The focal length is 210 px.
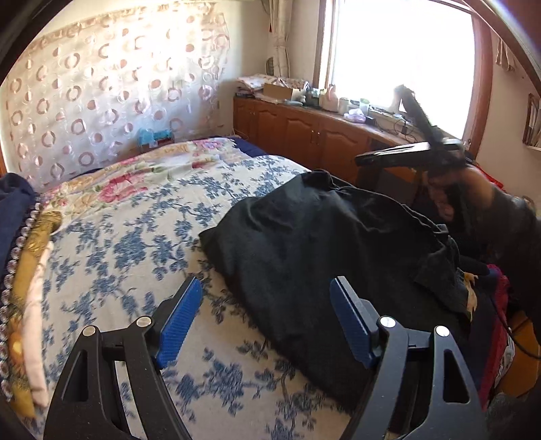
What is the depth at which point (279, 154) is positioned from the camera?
1682mm

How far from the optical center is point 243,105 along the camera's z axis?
1764 millimetres

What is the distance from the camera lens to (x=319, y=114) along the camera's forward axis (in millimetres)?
1259

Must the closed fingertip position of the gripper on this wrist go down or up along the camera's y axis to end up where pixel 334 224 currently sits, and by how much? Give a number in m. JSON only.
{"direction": "up", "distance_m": 0.040}

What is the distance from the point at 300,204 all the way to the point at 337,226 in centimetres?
6.0

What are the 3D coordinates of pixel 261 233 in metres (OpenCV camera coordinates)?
(-0.006, 0.006, 0.246)

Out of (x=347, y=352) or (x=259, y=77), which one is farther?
(x=259, y=77)

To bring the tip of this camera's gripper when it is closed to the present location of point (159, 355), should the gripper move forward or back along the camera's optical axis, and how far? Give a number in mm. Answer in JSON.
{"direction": "back", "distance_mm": 73}

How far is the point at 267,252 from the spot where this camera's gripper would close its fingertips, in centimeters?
10.1

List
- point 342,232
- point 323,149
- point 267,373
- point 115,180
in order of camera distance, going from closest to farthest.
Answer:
point 267,373 → point 342,232 → point 115,180 → point 323,149

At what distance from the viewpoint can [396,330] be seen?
63mm

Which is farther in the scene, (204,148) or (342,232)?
(204,148)

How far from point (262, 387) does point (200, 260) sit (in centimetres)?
14.6

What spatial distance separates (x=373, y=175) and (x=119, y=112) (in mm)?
1995

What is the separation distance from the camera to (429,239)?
0.22 meters

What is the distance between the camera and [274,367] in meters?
0.14

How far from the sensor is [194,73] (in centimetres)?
141.0

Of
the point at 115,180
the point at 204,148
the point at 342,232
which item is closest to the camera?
the point at 342,232

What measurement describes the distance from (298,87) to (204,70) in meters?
0.87

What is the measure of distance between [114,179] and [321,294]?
1.06 metres

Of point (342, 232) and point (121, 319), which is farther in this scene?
point (342, 232)

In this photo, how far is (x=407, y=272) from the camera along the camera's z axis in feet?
0.68

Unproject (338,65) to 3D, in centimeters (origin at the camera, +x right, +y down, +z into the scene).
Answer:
(63.7, -143.5, 134.8)

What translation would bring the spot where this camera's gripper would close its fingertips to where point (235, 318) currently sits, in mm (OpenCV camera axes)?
(-28, 47, 46)

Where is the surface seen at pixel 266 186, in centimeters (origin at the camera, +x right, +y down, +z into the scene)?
(0.1, -6.9, 34.5)

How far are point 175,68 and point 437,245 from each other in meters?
2.02

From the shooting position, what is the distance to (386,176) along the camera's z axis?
3.593ft
